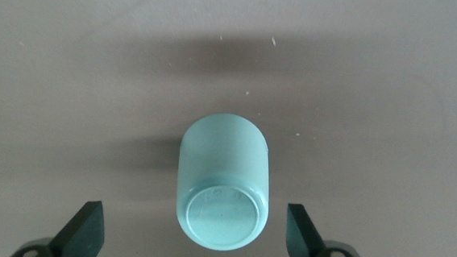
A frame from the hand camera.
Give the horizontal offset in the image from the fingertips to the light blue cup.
1.3 cm right
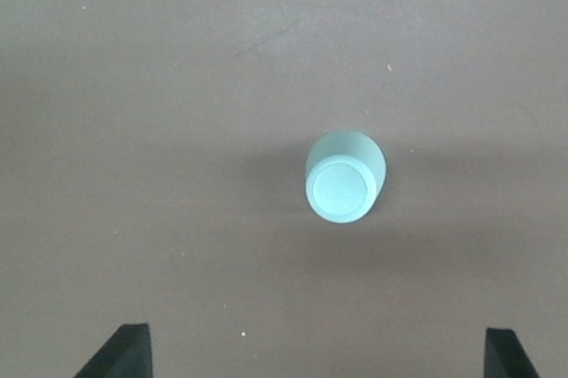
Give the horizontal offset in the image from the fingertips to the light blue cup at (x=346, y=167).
0.2 cm right
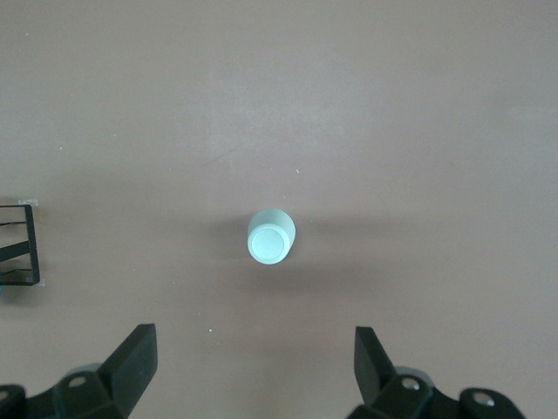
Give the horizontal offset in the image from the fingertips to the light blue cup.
0.2 cm right
